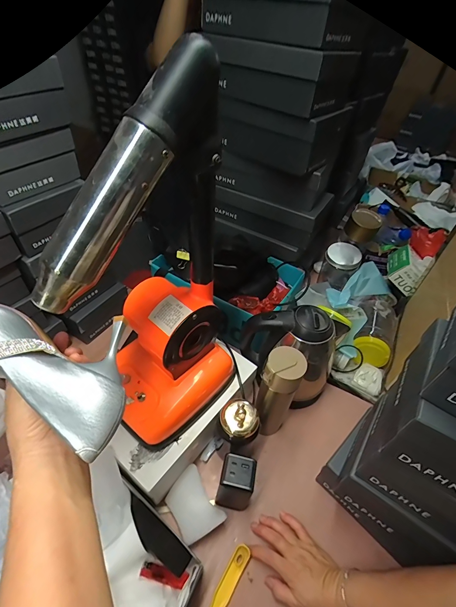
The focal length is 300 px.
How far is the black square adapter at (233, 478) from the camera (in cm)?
51.8
